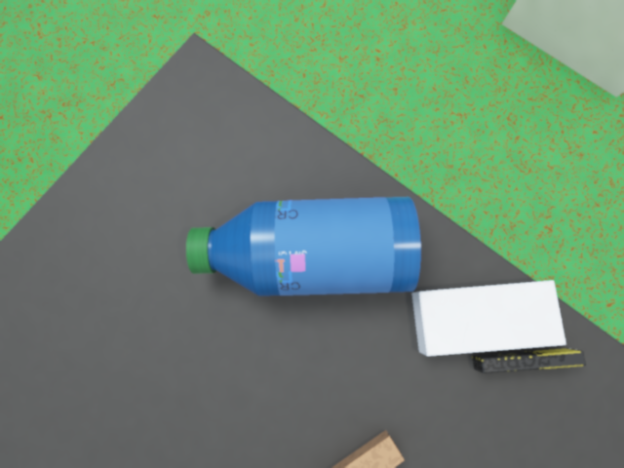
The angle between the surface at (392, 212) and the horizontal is 31 deg.
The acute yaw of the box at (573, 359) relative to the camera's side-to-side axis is 4 deg.
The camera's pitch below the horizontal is 80 deg.
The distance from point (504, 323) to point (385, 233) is 10 cm.
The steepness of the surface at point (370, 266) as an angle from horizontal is 33 deg.
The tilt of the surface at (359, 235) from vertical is 88 deg.
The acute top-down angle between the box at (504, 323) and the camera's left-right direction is 5 deg.
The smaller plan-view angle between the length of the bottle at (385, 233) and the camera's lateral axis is 2 deg.
